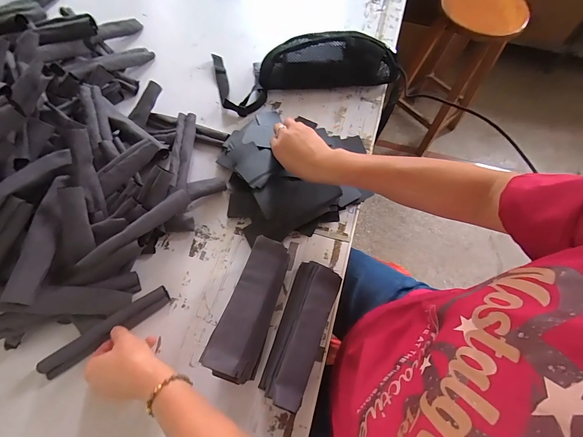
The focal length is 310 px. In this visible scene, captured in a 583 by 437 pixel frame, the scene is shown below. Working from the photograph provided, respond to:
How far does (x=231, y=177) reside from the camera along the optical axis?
57.3 cm

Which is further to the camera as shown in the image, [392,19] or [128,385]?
[392,19]

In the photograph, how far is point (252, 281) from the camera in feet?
1.460

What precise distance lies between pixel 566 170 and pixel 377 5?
1.759 meters

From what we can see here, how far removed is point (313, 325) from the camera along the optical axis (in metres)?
0.431

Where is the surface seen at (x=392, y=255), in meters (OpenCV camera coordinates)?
(0.441, 0.163, 1.363)

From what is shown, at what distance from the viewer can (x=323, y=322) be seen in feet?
1.440

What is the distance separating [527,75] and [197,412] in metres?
2.062

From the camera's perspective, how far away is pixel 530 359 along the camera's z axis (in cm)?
22.5

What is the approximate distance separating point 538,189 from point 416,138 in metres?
1.366

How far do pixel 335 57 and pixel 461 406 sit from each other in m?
0.623

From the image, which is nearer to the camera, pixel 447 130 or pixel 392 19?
pixel 392 19

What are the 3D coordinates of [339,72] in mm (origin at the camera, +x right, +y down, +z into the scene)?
(102, -313, 668)

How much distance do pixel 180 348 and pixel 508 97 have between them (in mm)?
1990

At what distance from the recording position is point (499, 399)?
0.726 ft

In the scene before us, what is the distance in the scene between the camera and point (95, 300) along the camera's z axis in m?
0.466

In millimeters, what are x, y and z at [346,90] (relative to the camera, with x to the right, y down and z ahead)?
(122, -281, 684)

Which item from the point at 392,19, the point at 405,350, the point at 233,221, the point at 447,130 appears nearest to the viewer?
the point at 405,350

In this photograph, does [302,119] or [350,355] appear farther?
[302,119]

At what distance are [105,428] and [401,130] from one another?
158.0 centimetres

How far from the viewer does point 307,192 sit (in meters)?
0.543

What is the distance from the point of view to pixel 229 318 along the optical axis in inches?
16.66

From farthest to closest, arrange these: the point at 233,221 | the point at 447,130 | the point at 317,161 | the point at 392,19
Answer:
the point at 447,130 → the point at 392,19 → the point at 233,221 → the point at 317,161
